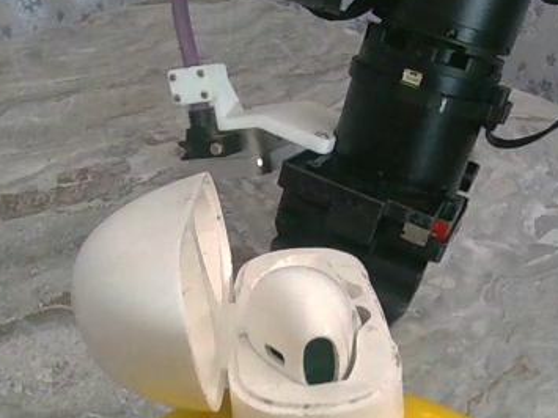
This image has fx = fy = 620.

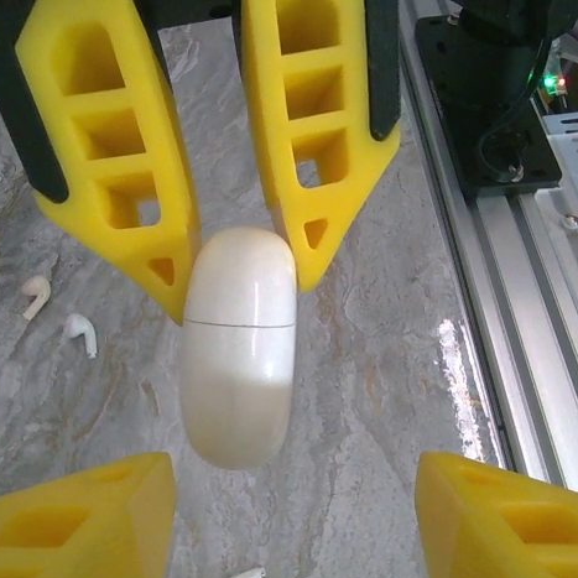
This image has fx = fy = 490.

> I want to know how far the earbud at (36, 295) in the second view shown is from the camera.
32.4 cm
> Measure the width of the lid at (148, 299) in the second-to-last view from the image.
1.9 cm
